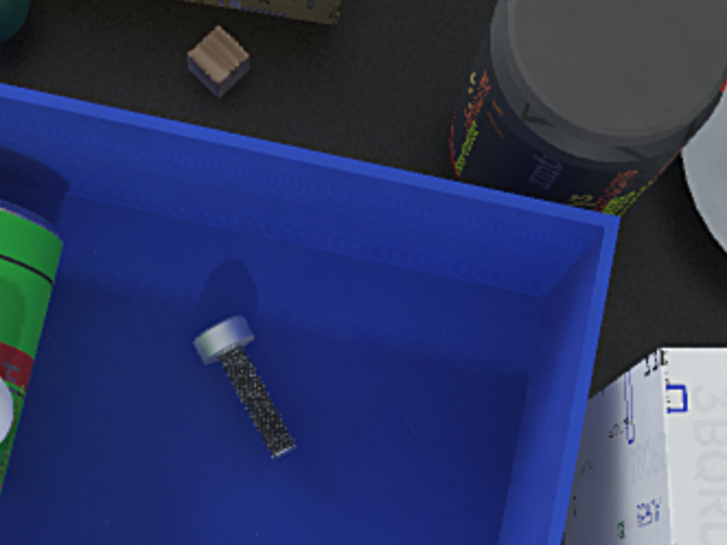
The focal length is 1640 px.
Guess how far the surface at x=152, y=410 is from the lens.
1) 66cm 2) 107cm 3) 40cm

1

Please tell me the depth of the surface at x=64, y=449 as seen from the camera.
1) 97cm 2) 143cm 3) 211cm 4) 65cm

4

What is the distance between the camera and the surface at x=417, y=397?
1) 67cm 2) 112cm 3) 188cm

1

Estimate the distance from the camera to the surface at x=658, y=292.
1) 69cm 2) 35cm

1

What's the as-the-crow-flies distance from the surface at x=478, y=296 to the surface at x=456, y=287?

1cm

